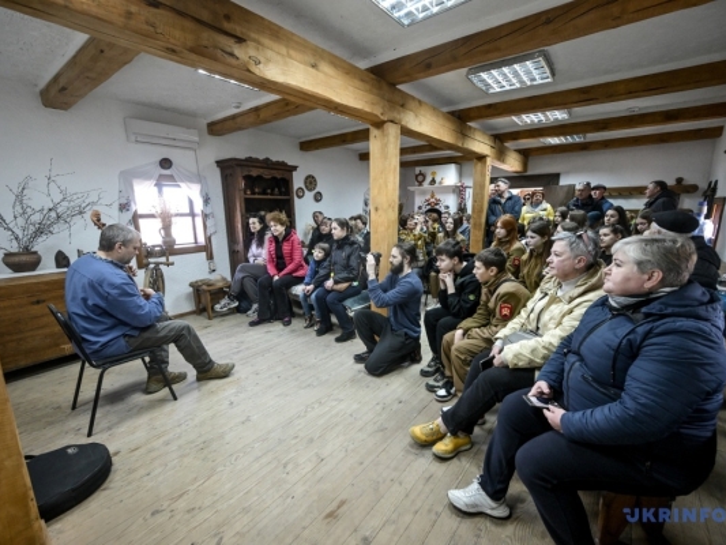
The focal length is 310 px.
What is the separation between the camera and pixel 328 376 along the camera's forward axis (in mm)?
2540

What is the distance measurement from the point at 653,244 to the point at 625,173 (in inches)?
264

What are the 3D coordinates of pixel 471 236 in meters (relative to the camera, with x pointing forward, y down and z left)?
(5.03, -0.59, -1.78)

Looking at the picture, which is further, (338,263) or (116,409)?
(338,263)

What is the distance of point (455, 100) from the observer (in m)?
3.47

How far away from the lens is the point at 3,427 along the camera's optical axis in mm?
837

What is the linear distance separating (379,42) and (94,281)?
2431 mm

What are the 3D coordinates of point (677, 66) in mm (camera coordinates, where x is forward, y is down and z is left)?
(2588, -1773, -2707)

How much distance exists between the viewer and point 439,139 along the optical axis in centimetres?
358

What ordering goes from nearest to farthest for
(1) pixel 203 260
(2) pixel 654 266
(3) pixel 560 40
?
(2) pixel 654 266 < (3) pixel 560 40 < (1) pixel 203 260

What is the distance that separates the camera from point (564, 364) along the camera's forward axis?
1226mm

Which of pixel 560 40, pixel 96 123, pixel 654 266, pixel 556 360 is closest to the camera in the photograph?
pixel 654 266

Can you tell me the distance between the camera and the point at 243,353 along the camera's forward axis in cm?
301

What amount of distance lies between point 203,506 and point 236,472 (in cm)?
20

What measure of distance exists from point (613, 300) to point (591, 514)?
3.32 feet

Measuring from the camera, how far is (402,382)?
7.94ft

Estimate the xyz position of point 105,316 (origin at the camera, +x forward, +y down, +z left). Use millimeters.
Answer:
(1976, 273, 1582)

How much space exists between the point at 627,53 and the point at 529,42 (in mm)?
1222

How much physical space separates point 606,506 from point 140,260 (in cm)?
463

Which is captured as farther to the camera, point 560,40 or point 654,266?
point 560,40

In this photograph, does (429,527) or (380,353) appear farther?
(380,353)

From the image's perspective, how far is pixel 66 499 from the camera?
1429 millimetres

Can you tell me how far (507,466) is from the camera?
1264 mm
